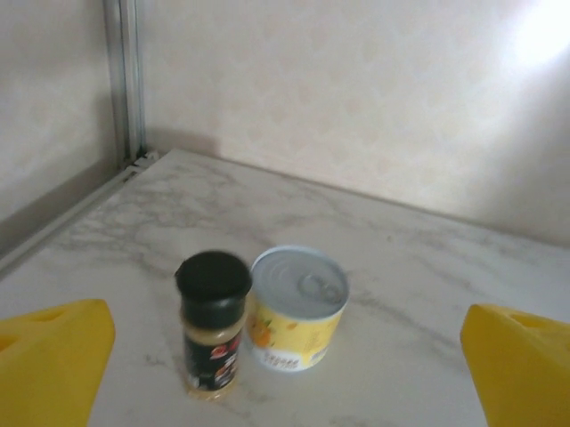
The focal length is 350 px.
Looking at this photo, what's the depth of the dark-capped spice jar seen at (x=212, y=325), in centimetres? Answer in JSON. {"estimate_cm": 18.6}
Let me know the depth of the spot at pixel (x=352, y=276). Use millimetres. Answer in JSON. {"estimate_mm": 365}
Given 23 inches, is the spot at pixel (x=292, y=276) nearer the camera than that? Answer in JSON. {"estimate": true}
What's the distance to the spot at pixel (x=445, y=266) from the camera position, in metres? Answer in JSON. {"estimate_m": 0.406}
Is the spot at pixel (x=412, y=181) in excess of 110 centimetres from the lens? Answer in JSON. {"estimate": false}
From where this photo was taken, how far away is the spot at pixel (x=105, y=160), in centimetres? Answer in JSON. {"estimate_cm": 51.2}
